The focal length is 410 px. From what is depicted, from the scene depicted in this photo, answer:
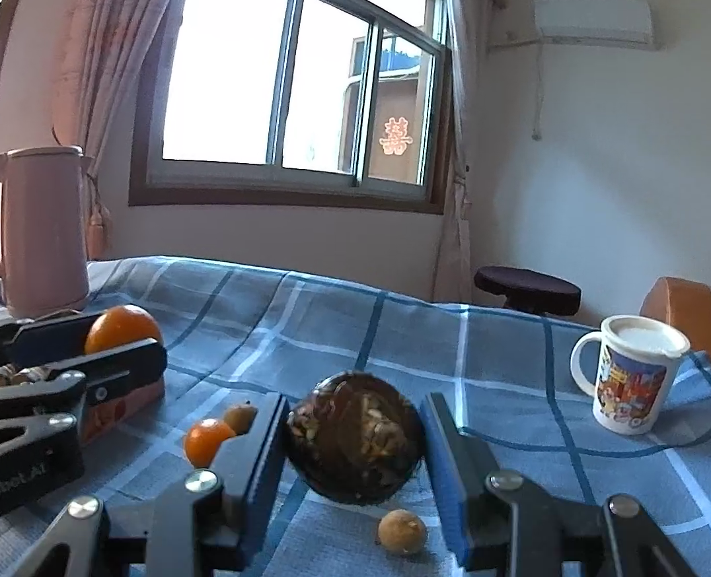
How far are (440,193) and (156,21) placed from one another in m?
1.911

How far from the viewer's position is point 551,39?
2047 millimetres

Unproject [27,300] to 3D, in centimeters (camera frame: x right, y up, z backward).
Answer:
(-43.2, -1.1, -40.3)

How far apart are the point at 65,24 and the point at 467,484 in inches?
54.10

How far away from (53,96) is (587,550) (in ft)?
4.372

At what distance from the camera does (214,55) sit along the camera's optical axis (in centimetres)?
127.7

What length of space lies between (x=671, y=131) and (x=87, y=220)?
9.053 feet

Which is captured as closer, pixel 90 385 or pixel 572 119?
pixel 90 385

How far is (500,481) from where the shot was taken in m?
0.073

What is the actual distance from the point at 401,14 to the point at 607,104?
134.8cm

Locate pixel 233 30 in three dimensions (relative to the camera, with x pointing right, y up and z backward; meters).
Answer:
(-0.470, 1.015, -1.294)

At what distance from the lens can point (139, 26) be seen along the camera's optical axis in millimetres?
865

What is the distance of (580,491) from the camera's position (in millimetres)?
235

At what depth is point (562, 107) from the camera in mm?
2111

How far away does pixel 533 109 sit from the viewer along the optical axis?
2252 millimetres

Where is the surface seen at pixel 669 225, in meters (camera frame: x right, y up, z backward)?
(1.785, 0.375, -1.769)

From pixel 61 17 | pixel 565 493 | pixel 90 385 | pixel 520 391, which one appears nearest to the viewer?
pixel 90 385

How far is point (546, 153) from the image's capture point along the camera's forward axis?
2247mm

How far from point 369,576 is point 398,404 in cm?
12.9

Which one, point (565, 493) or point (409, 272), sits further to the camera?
point (409, 272)

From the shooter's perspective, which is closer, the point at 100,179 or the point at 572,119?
the point at 100,179

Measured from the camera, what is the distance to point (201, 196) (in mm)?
1319

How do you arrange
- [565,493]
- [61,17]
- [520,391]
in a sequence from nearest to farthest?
[565,493]
[520,391]
[61,17]
